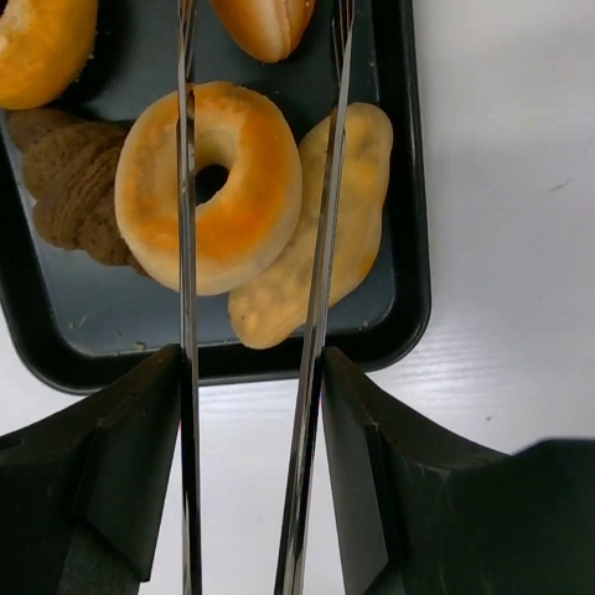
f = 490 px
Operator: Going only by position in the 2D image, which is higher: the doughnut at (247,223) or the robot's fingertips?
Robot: In the 2D image, the doughnut at (247,223) appears higher than the robot's fingertips.
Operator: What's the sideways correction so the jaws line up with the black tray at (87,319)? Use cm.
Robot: Just about 10.8 cm left.
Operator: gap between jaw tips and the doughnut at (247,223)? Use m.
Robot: 0.073 m, roughly.
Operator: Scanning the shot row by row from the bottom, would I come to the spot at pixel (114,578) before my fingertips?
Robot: Yes.
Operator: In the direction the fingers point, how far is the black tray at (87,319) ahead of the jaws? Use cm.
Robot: Roughly 10.0 cm.
